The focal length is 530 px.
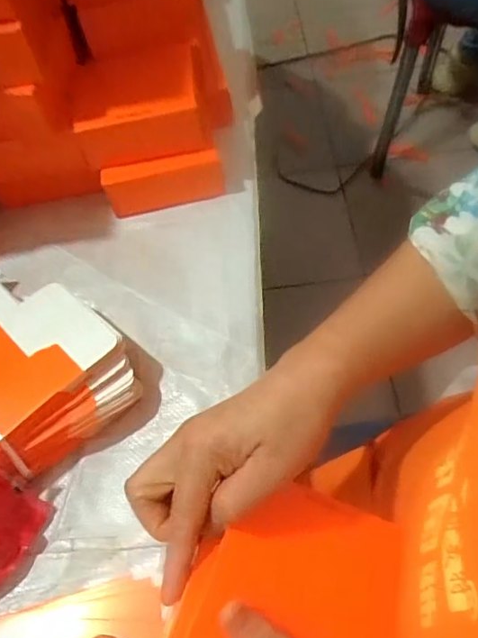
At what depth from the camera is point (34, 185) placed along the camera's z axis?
1.937ft

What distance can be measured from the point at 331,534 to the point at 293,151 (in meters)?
1.390

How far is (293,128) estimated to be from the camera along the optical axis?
157.8 centimetres

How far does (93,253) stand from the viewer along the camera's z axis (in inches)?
22.75

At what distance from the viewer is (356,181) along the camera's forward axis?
4.799ft

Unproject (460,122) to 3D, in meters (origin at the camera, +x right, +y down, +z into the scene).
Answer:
(0.627, -0.548, 1.565)

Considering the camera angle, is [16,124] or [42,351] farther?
[16,124]

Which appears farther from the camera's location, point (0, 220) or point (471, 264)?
point (0, 220)

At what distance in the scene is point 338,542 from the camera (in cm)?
32.0

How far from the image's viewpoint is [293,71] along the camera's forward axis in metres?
1.663

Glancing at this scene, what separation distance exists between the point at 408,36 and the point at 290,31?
2.562 ft

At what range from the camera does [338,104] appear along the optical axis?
157.9cm

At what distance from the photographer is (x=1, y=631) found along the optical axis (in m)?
0.372

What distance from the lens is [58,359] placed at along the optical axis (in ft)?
1.444

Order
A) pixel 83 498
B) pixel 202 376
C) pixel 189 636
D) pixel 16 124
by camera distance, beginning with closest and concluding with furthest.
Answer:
pixel 189 636 → pixel 83 498 → pixel 202 376 → pixel 16 124

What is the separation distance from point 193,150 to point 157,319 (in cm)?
18.9

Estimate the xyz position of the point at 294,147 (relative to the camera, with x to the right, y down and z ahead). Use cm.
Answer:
(16.0, -48.0, 157.4)

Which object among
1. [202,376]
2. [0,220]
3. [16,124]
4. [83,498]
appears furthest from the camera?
[0,220]

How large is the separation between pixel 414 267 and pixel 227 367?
0.205 metres

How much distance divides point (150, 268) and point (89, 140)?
0.448 feet

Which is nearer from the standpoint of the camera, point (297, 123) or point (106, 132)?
point (106, 132)

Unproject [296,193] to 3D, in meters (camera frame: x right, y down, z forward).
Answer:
(0.152, -0.322, 1.433)

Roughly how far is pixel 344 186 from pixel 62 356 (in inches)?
46.44
